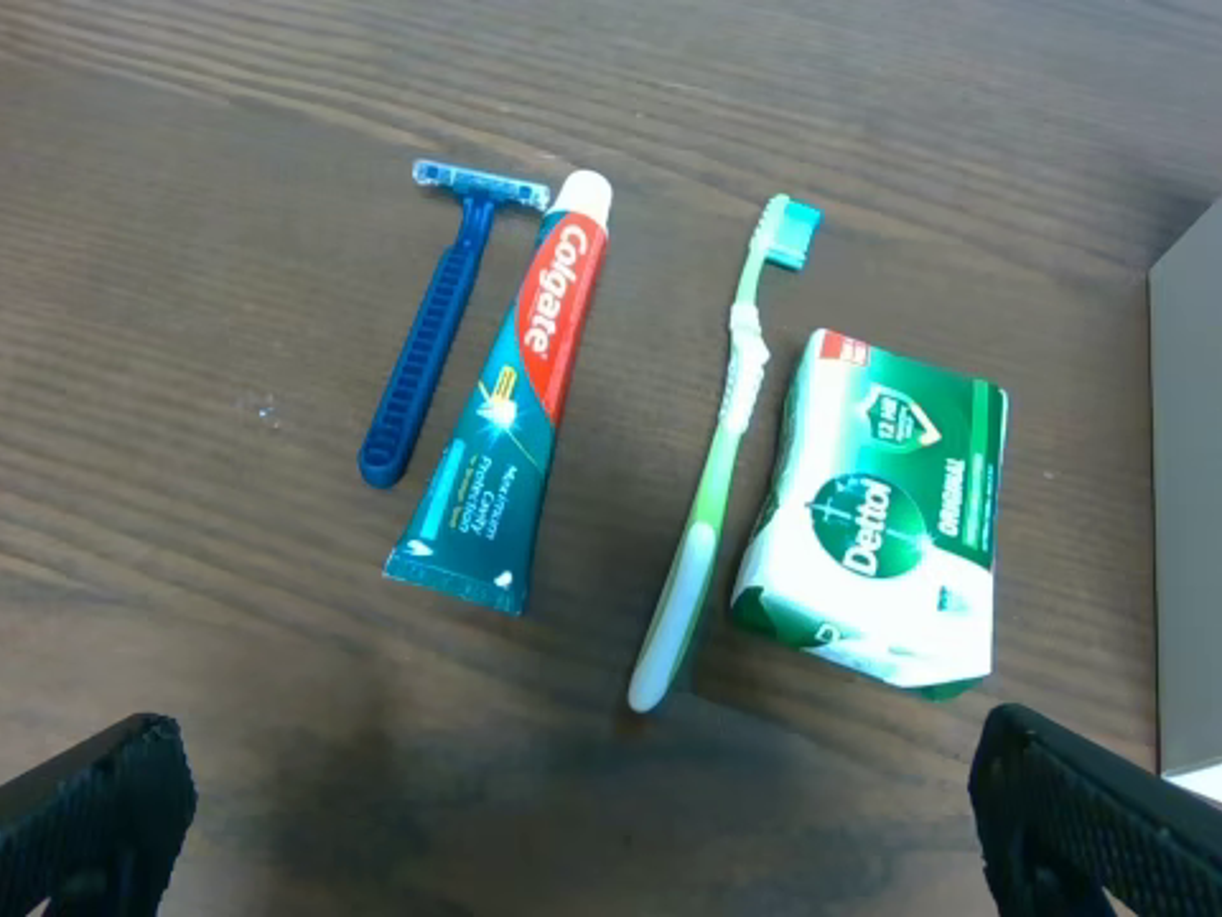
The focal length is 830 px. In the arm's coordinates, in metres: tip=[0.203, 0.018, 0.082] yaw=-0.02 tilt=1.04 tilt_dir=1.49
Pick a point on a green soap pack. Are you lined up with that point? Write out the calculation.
Green soap pack: at (879, 510)
Spot straight below the gripper: (506, 865)
Offset right in the image: about 0.084 m
Offset up in the image: about 0.073 m
Image right, in the arm's axes = (cos(yaw), sin(yaw)) = (cos(-0.02), sin(-0.02)) = (1.000, -0.020)
Image up, in the arm's axes = (-sin(yaw), cos(yaw)) = (0.020, 1.000)
Move = offset right * image right + offset up * image up = 0.084 * (1.000, -0.020) + 0.073 * (0.020, 1.000) = (0.085, 0.071) m
New position = tip + move = (0.203, 0.018) + (0.085, 0.071) = (0.288, 0.089) m
Length of the move = sqrt(0.085^2 + 0.071^2) = 0.111 m
Lined up (within 0.02 m)? 0.111 >= 0.02, so no
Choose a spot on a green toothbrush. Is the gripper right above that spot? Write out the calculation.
Green toothbrush: at (721, 459)
Spot straight below the gripper: (506, 865)
Offset right in the image: about 0.055 m
Offset up in the image: about 0.102 m
Image right, in the arm's axes = (cos(yaw), sin(yaw)) = (cos(-0.02), sin(-0.02)) = (1.000, -0.020)
Image up, in the arm's axes = (-sin(yaw), cos(yaw)) = (0.020, 1.000)
Move = offset right * image right + offset up * image up = 0.055 * (1.000, -0.020) + 0.102 * (0.020, 1.000) = (0.057, 0.101) m
New position = tip + move = (0.203, 0.018) + (0.057, 0.101) = (0.260, 0.119) m
Length of the move = sqrt(0.057^2 + 0.101^2) = 0.116 m
Lined up (within 0.02 m)? 0.116 >= 0.02, so no
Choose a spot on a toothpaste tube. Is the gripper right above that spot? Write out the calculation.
Toothpaste tube: at (512, 396)
Spot straight below the gripper: (506, 865)
Offset right in the image: about -0.004 m
Offset up in the image: about 0.110 m
Image right, in the arm's axes = (cos(yaw), sin(yaw)) = (cos(-0.02), sin(-0.02)) = (1.000, -0.020)
Image up, in the arm's axes = (-sin(yaw), cos(yaw)) = (0.020, 1.000)
Move = offset right * image right + offset up * image up = -0.004 * (1.000, -0.020) + 0.110 * (0.020, 1.000) = (-0.002, 0.110) m
New position = tip + move = (0.203, 0.018) + (-0.002, 0.110) = (0.201, 0.128) m
Length of the move = sqrt((-0.002)^2 + 0.110^2) = 0.110 m
Lined up (within 0.02 m)? 0.110 >= 0.02, so no
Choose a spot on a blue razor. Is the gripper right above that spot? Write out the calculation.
Blue razor: at (428, 319)
Spot straight below the gripper: (506, 865)
Offset right in the image: about -0.030 m
Offset up in the image: about 0.143 m
Image right, in the arm's axes = (cos(yaw), sin(yaw)) = (cos(-0.02), sin(-0.02)) = (1.000, -0.020)
Image up, in the arm's axes = (-sin(yaw), cos(yaw)) = (0.020, 1.000)
Move = offset right * image right + offset up * image up = -0.030 * (1.000, -0.020) + 0.143 * (0.020, 1.000) = (-0.027, 0.144) m
New position = tip + move = (0.203, 0.018) + (-0.027, 0.144) = (0.176, 0.162) m
Length of the move = sqrt((-0.027)^2 + 0.144^2) = 0.147 m
Lined up (within 0.02 m)? 0.147 >= 0.02, so no
